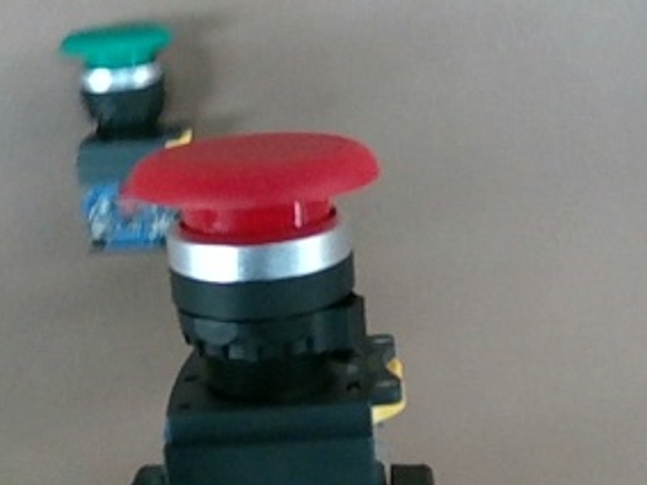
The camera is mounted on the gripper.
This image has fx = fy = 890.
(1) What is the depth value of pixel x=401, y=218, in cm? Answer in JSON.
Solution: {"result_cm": 33.9}
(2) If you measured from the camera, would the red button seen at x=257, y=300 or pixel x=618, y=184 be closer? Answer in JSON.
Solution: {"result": "red button seen at x=257, y=300"}
